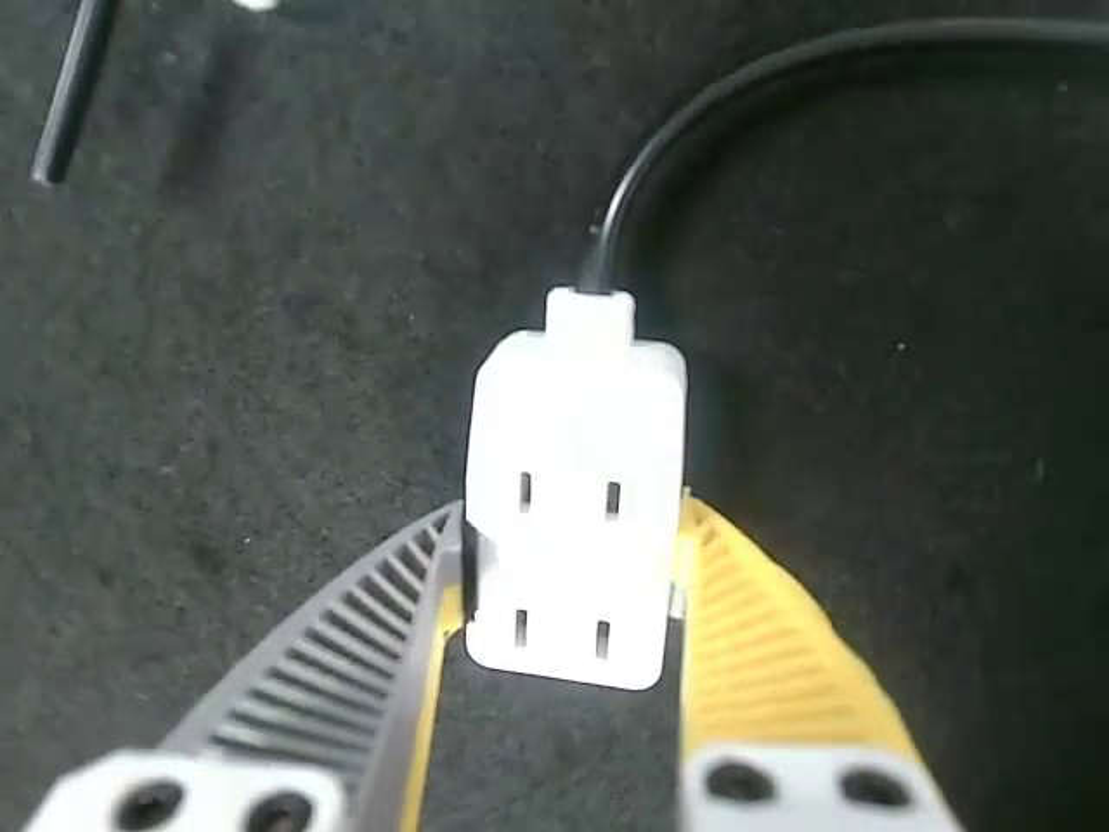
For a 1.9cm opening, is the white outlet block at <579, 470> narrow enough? Nope.
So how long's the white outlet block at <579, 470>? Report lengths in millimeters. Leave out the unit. 56
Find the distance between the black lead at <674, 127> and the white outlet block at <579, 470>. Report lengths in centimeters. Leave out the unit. 4.9
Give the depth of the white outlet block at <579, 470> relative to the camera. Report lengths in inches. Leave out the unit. 4.2
